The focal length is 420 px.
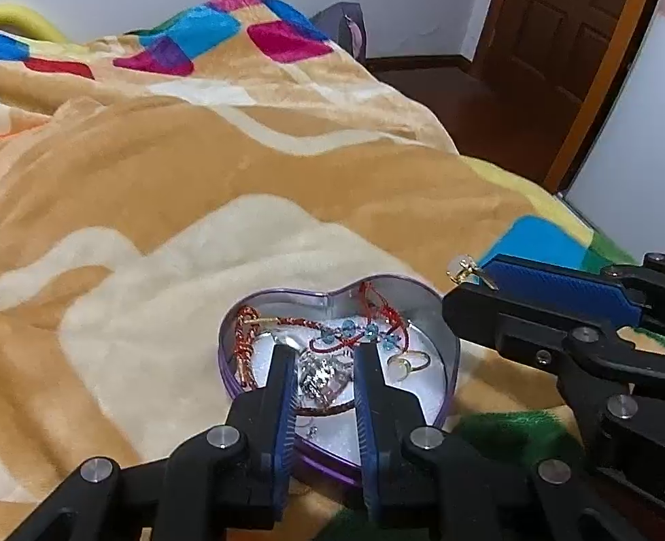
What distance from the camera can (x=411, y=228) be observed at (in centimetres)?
25.3

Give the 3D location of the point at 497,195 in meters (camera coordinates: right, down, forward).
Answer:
(0.119, -0.053, 0.282)

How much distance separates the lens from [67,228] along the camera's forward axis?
0.201m

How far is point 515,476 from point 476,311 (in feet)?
0.191

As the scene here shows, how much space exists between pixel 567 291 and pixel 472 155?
1480 mm

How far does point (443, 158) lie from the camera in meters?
0.315

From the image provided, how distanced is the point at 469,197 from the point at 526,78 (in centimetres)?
184.3

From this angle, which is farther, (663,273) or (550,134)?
(550,134)

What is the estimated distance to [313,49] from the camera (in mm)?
586

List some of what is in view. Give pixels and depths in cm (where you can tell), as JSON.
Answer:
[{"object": "heart-shaped tin", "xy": [454, 358], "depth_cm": 16.3}, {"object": "silver ring", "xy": [320, 378]}]

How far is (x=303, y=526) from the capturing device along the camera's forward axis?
14.1 centimetres

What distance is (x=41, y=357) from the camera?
0.159 m

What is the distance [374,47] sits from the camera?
5.480 feet

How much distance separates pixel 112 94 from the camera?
0.383 m

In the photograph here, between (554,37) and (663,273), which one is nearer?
(663,273)

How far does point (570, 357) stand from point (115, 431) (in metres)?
0.170

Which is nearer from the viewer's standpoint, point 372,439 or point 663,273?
point 372,439

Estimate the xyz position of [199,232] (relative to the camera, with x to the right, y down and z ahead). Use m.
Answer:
(-0.074, -0.021, 0.224)
